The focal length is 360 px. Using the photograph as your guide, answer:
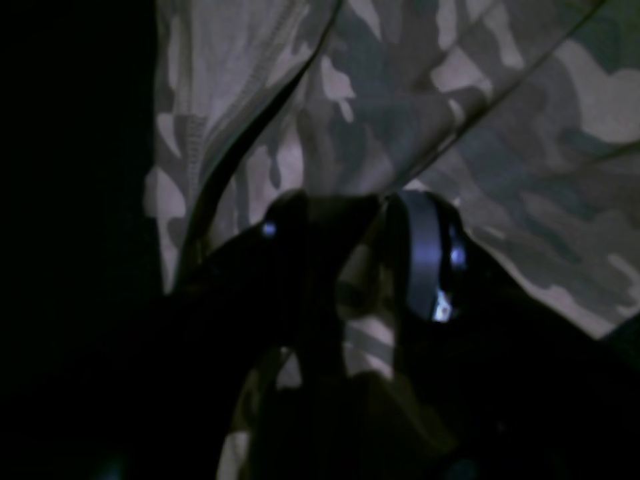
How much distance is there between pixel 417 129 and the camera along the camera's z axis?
124 mm

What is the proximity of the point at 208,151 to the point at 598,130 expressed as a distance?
0.141 m

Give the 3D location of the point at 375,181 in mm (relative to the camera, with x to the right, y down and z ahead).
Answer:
(20, -20, 126)

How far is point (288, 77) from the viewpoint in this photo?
14.2 cm

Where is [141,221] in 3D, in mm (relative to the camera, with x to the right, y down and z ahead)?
(-77, -8, 166)

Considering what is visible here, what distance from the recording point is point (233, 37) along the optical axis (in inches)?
5.85

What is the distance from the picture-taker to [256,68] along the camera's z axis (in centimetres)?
14.4

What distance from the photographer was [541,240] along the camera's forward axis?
116 mm

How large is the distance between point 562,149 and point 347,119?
7.7 centimetres

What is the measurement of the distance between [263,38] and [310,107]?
3.4 centimetres

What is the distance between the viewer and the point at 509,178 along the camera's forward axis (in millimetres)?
121

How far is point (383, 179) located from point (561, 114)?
0.066m

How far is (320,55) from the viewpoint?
142 mm

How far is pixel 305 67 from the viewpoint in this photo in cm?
14.3

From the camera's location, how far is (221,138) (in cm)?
14.2

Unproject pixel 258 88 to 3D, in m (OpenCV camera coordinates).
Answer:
(-0.023, -0.058, 0.143)

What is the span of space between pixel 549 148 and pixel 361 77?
0.074 m
